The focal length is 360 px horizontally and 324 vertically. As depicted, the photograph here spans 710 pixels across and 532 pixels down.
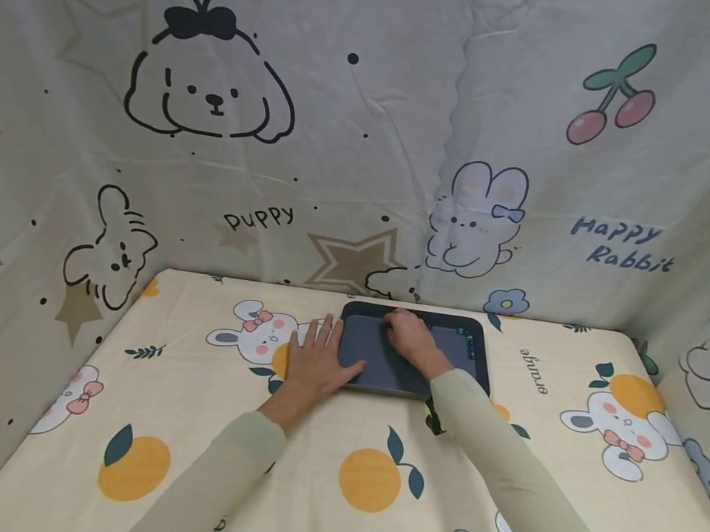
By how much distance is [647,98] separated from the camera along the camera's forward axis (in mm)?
456

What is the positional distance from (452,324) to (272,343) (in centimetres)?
35.0

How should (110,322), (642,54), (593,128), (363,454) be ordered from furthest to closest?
(110,322) → (363,454) → (593,128) → (642,54)

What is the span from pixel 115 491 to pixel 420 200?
0.62m

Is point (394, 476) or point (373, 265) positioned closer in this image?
point (394, 476)

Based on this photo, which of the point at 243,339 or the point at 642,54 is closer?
the point at 642,54

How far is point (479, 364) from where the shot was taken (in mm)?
637

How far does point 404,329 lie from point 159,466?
0.41 m

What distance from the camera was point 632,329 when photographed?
0.74 metres

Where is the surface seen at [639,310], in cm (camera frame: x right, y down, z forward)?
(56.9, 9.9, 70.2)

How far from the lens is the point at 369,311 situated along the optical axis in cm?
71.8

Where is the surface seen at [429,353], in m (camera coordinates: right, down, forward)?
(0.115, 0.150, 0.556)

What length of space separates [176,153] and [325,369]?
44.6 centimetres

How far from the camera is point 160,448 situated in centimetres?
53.0

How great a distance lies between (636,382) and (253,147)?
2.662 feet

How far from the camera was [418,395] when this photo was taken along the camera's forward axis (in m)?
0.60

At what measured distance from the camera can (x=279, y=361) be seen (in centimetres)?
63.9

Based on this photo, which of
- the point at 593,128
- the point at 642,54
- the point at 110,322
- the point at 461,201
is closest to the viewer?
the point at 642,54

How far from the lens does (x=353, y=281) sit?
0.75 meters

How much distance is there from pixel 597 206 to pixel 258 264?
2.054 feet

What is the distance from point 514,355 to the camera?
0.69 m

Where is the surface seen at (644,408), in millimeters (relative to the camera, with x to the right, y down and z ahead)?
(504, 277, 609)
